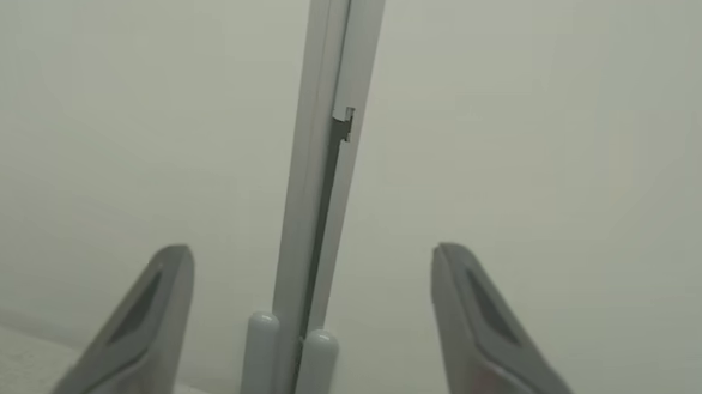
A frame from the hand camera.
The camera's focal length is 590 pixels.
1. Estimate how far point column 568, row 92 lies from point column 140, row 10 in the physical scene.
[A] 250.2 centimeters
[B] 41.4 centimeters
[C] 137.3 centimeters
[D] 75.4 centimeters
[B] 41.4 centimeters
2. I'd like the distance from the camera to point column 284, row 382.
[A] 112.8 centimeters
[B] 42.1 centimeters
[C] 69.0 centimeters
[C] 69.0 centimeters
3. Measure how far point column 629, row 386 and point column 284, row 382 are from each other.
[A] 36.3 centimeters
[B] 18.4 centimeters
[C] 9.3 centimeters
[A] 36.3 centimeters
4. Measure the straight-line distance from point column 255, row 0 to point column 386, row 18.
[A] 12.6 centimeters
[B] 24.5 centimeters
[A] 12.6 centimeters
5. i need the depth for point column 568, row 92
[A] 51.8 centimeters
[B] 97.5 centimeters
[A] 51.8 centimeters
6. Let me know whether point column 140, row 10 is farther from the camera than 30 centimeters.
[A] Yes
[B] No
[A] Yes
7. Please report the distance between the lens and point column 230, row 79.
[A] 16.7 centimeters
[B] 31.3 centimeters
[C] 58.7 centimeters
[C] 58.7 centimeters
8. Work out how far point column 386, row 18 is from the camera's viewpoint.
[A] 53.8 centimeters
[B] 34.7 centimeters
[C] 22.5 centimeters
[A] 53.8 centimeters
